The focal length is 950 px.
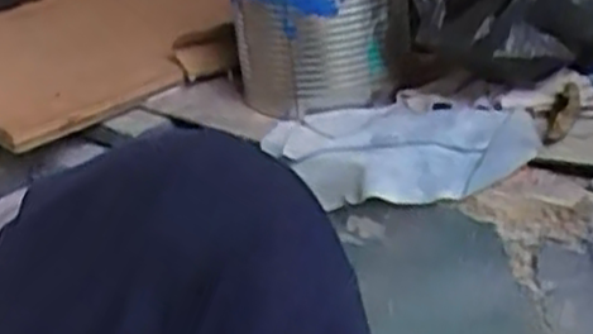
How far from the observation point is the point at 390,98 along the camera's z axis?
80.5cm

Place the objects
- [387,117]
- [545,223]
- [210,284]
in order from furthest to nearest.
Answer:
[387,117], [545,223], [210,284]

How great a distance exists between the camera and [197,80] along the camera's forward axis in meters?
0.882

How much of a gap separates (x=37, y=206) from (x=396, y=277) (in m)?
0.384

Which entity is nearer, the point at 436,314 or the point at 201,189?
the point at 201,189

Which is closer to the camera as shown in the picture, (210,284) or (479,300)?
(210,284)

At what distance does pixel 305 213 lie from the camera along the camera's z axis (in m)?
0.447

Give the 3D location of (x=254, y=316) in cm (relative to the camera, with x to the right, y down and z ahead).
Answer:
(-1.8, 6.4, 40.7)

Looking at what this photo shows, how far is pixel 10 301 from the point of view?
41.4 centimetres

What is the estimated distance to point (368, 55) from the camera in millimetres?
789

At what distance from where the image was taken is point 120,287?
0.409 meters

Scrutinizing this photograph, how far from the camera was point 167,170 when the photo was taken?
43.7 centimetres

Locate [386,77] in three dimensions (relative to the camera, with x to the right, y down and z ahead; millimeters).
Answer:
(76, -75, 800)

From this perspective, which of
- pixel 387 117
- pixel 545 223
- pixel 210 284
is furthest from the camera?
pixel 387 117

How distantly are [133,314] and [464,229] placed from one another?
0.349m

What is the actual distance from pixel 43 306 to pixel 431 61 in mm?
553

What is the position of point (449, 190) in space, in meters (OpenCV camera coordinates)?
(0.111, 0.017, 0.687)

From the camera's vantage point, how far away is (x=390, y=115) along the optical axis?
0.769 meters

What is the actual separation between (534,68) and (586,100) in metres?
0.050

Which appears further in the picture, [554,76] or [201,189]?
[554,76]

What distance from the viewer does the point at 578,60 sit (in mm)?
735

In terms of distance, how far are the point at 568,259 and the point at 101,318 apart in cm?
38.9

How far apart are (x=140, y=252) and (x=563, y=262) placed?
1.240 feet
